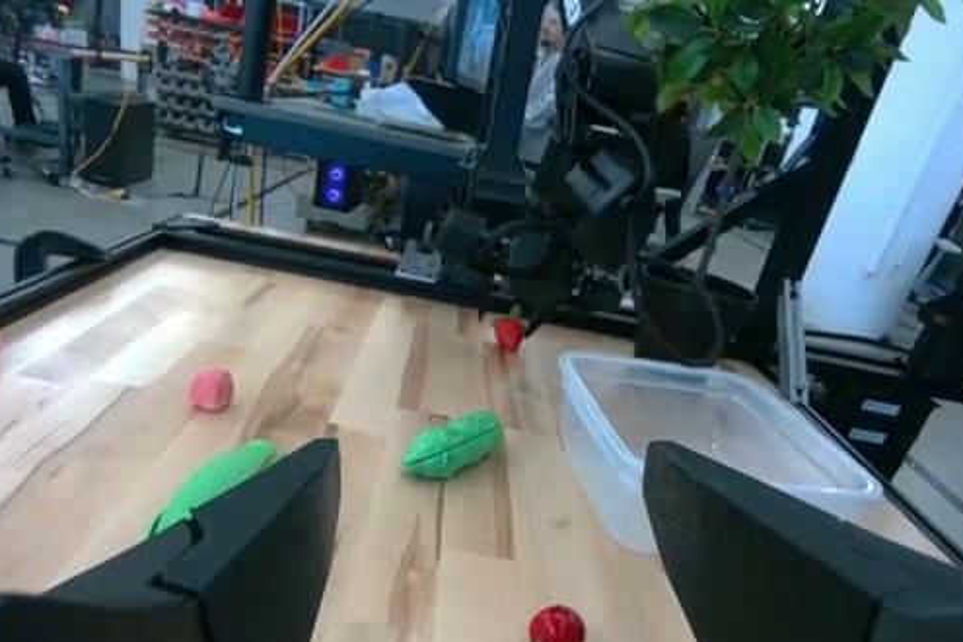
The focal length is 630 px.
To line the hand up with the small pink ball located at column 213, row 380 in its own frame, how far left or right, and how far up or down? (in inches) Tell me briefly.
You'd move 6.6 in left and 4.4 in down.
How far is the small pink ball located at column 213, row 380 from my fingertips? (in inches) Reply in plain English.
About 14.6 in from the small pink ball located at column 213, row 380.
